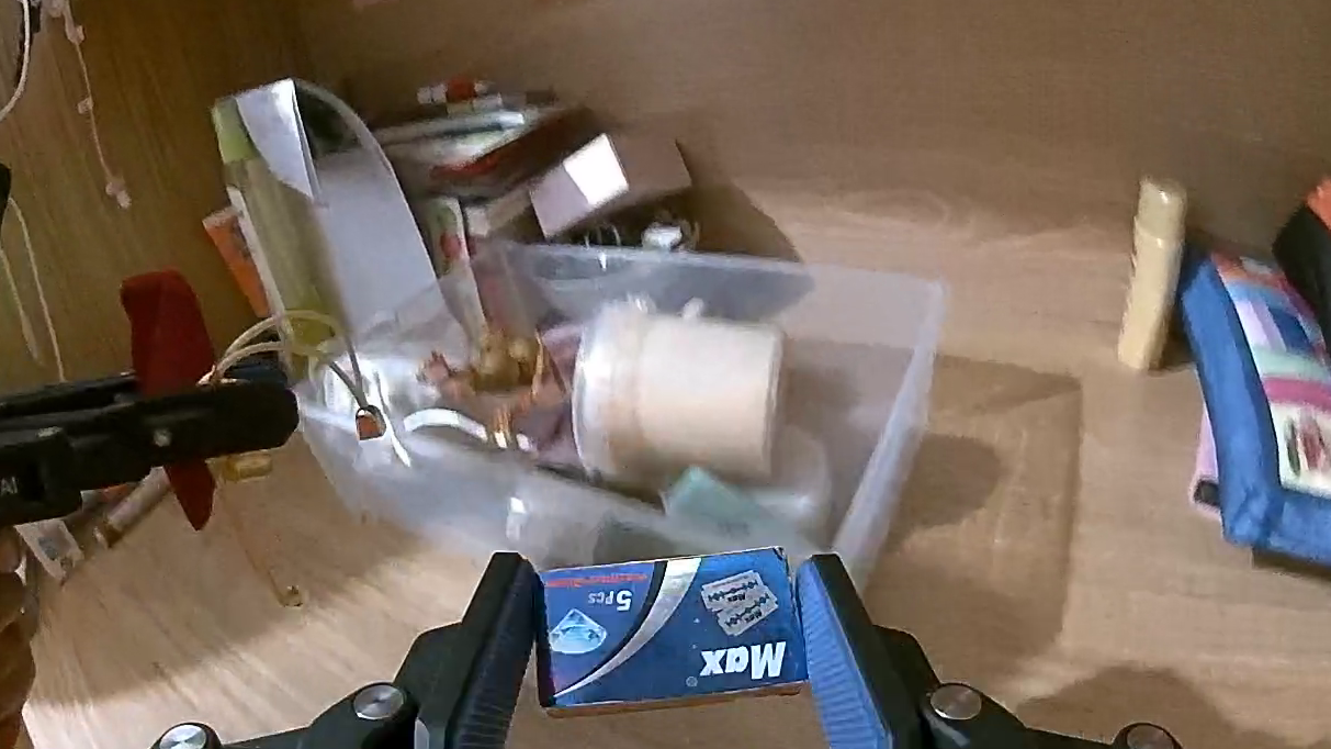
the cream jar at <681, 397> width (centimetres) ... 6.9
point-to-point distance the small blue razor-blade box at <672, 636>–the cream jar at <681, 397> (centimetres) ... 11.8
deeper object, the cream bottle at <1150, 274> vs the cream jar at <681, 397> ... cream bottle
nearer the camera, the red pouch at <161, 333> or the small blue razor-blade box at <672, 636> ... small blue razor-blade box
